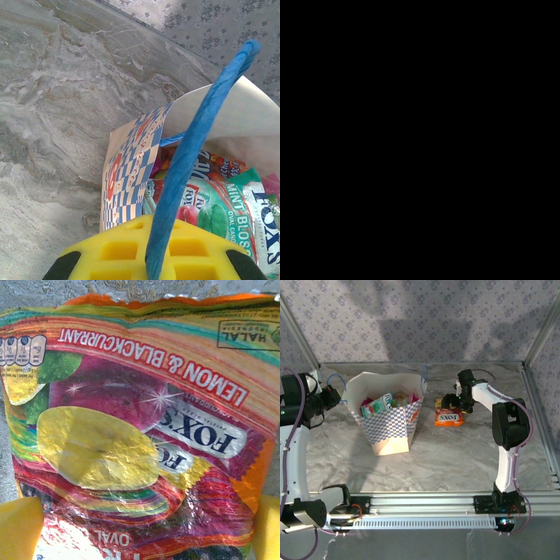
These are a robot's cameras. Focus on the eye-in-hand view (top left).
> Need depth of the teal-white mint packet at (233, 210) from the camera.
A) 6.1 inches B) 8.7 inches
B
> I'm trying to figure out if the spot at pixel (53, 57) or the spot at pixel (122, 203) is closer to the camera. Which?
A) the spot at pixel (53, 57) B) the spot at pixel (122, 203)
B
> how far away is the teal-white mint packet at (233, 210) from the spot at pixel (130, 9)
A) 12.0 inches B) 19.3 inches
B
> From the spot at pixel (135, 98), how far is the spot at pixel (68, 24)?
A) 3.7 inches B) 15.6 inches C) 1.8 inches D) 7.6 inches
D
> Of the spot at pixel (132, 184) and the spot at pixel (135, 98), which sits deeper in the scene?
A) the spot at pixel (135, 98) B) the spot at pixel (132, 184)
A
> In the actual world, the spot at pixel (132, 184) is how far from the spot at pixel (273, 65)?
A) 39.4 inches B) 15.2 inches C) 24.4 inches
C
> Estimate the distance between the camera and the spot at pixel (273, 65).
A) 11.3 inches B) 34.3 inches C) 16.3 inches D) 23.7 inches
D
